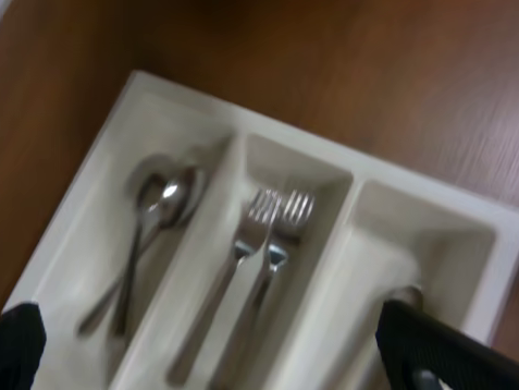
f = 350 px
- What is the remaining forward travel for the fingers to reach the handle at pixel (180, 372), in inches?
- Looks like 5.5 inches.
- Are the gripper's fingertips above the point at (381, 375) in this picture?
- Yes.
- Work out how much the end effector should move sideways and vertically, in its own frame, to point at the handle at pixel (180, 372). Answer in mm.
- The gripper should go 29 millimeters left and 205 millimeters down.
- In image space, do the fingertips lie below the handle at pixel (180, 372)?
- No.
